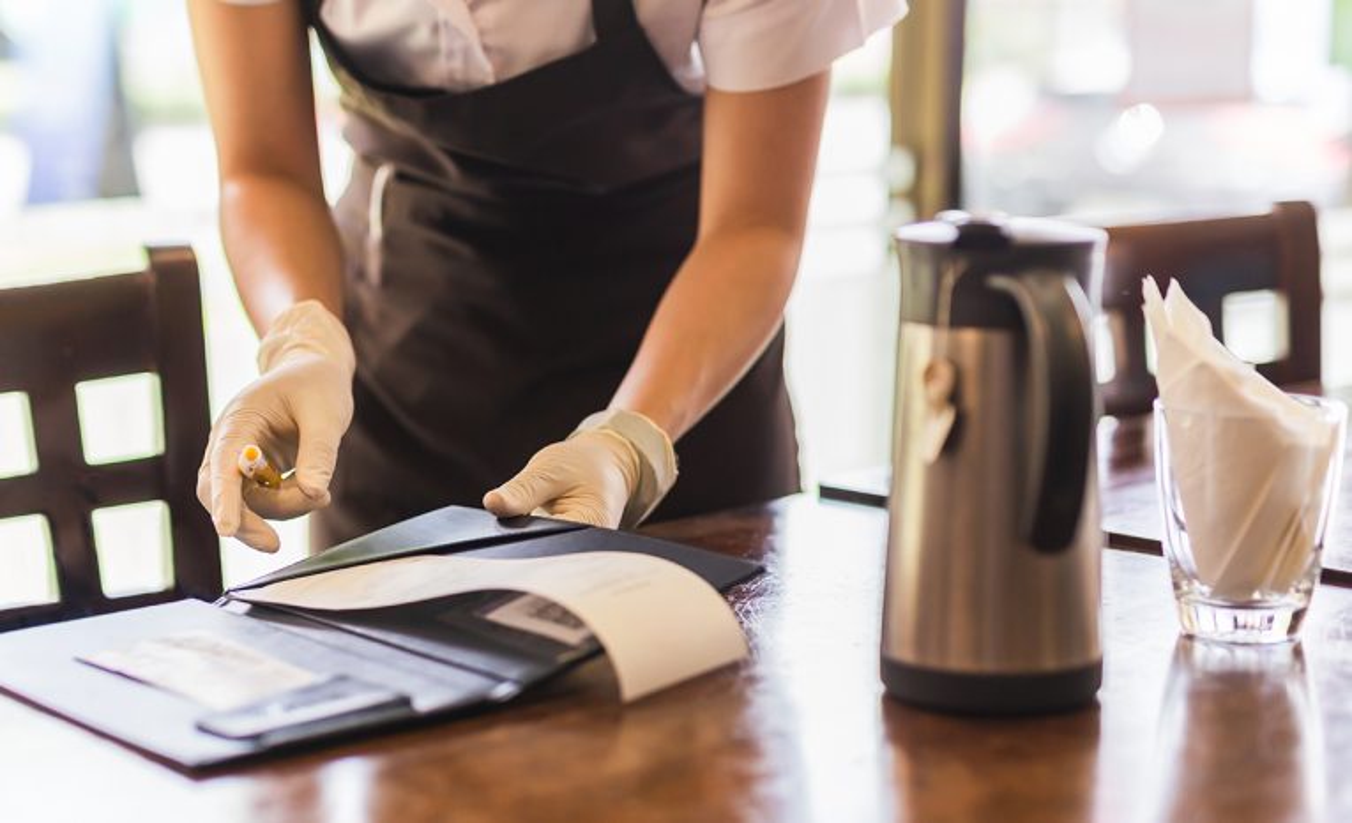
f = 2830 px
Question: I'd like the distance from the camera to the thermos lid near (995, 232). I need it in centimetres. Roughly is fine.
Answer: Approx. 133 cm

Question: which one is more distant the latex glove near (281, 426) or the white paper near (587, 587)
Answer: The latex glove

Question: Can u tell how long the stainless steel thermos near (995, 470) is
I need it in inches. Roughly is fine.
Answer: Approx. 9 in

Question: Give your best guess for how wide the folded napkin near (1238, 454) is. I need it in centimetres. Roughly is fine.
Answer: Approx. 9 cm

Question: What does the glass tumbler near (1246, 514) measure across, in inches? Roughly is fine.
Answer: Approx. 3 in

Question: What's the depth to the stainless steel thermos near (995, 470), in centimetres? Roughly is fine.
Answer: Approx. 134 cm

